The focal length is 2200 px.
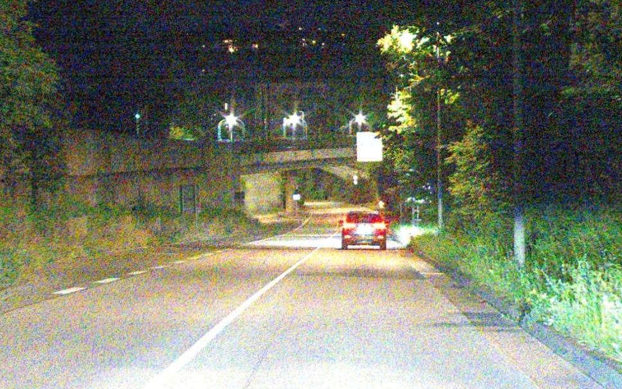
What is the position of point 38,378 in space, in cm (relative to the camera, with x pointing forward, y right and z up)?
(1921, -237, -159)

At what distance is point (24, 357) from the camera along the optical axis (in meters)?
21.8

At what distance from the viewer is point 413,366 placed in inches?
825

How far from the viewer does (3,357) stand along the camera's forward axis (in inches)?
867

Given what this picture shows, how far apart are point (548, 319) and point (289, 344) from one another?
11.0 ft

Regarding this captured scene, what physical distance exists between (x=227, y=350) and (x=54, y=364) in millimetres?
2726

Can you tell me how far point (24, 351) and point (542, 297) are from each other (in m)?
9.84

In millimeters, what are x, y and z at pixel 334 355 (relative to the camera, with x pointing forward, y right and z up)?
(22358, 236, -1623)

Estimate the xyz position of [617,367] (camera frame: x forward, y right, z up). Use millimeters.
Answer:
(18793, 2628, -1475)

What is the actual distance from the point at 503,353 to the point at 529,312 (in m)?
6.78

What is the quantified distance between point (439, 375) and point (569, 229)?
93.7 ft

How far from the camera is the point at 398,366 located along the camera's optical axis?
20950 mm

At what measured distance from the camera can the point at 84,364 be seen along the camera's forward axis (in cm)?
2101

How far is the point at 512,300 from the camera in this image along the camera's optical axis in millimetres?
33481

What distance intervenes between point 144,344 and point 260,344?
128 cm

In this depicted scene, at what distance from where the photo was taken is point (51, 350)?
23.1 meters

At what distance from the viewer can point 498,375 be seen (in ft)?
64.5

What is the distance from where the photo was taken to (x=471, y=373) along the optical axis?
20.1m
